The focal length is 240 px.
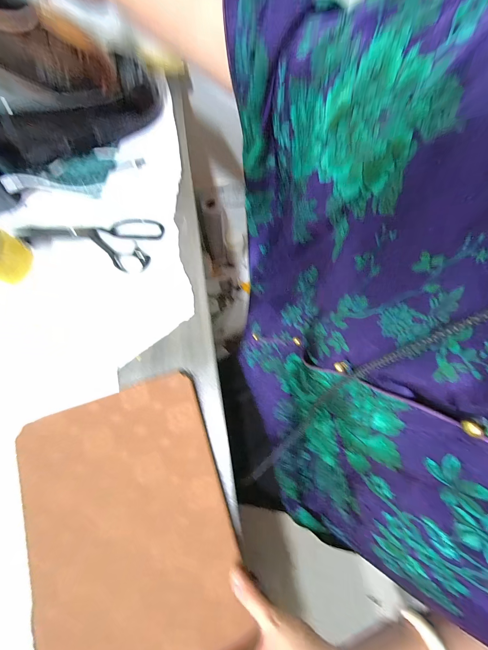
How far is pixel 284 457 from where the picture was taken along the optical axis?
375 millimetres

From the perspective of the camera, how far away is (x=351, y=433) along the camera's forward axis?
0.22 m

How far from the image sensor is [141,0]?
0.30 metres

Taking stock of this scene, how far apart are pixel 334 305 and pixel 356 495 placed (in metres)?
0.17

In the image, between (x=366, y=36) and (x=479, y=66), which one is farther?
(x=366, y=36)

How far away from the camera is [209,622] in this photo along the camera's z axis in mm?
269

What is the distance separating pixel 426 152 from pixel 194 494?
0.41 m

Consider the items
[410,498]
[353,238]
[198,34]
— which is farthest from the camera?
[198,34]

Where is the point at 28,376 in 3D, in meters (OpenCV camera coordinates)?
(-0.422, 0.102, 0.478)

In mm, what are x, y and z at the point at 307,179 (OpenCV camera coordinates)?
(67, -155, 259)

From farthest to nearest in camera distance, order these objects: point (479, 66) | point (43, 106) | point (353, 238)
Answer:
point (43, 106) > point (353, 238) > point (479, 66)

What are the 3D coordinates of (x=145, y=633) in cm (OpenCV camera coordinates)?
(-10.8, 33.7, 26.7)

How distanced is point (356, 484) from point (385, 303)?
0.523 ft

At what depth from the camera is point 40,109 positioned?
0.37m

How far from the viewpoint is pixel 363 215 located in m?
0.22

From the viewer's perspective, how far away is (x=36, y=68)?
0.33 metres

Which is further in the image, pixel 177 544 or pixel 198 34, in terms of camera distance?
pixel 198 34

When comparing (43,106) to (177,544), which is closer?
(177,544)

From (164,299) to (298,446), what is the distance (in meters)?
0.30

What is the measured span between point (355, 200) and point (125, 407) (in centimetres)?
36.1

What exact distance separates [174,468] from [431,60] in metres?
0.44

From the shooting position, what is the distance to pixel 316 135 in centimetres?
23.0

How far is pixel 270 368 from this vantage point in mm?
393
